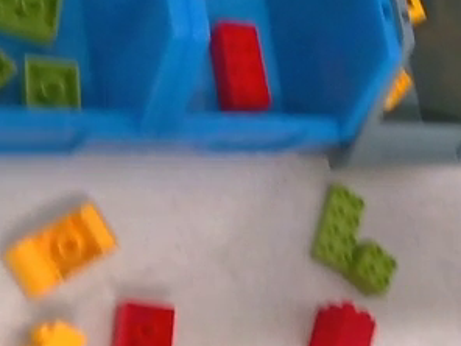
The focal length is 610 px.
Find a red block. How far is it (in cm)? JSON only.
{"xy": [235, 47], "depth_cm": 43.5}
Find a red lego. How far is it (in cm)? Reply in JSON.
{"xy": [142, 328], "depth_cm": 36.6}
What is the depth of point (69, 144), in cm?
34.3
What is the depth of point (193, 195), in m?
0.423
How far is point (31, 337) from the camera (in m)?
0.350
